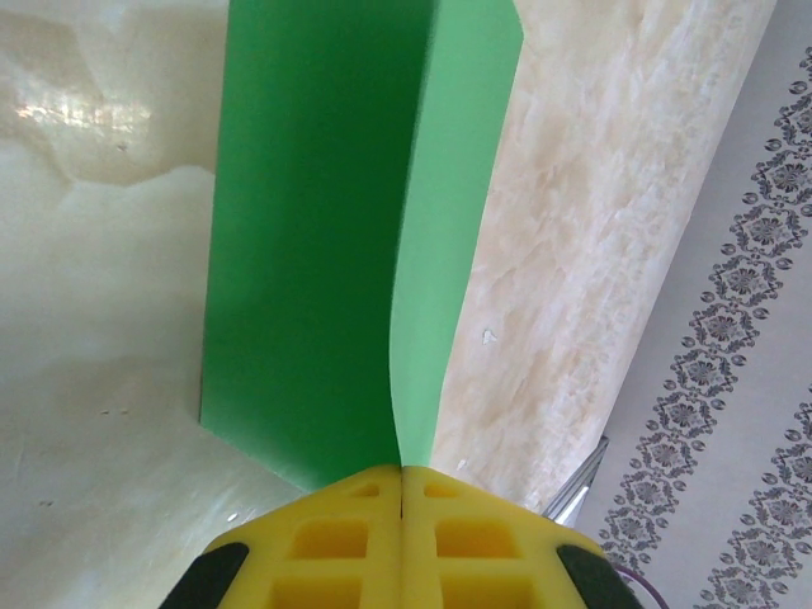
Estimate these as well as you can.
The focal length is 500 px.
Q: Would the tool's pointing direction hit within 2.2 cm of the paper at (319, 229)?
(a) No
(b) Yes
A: (a)
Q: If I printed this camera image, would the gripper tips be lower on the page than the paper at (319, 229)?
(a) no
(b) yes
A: (b)
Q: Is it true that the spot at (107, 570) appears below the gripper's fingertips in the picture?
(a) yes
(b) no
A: (a)
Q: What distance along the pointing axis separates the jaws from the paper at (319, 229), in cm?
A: 1.2 cm
